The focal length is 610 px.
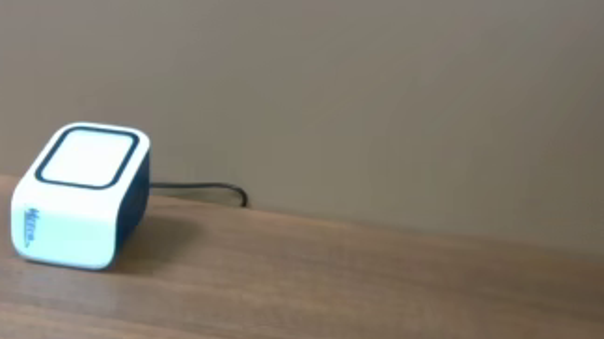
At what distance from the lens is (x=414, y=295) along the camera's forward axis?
503 mm

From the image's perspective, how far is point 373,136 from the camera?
1.977ft

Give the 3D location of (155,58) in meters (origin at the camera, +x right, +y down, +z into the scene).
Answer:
(-0.143, -0.107, 0.603)

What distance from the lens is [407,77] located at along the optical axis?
58.0cm

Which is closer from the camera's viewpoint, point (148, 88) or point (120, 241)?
point (120, 241)

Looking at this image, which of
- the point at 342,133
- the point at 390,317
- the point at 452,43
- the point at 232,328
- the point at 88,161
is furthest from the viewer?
the point at 342,133

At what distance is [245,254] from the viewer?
1.782 feet

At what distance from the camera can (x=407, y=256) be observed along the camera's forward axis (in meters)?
0.571

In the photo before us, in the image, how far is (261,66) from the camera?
593mm

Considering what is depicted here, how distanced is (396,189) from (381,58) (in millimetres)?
132

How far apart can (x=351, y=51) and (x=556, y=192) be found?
24.6 centimetres

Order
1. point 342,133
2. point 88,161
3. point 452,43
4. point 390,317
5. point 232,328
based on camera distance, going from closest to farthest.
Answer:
point 232,328
point 390,317
point 88,161
point 452,43
point 342,133

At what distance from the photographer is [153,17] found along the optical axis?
1.934ft

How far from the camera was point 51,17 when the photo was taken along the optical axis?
601mm

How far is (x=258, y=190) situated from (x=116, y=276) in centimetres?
19.7

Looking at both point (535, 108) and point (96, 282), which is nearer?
point (96, 282)

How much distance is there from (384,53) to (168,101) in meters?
0.218

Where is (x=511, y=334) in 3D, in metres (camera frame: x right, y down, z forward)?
(0.162, 0.128, 0.458)

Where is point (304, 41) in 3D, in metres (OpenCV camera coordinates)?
(0.002, -0.118, 0.580)

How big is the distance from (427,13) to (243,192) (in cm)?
25.3

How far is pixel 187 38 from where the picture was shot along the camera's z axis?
59.2 cm

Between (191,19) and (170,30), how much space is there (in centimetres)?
2.3
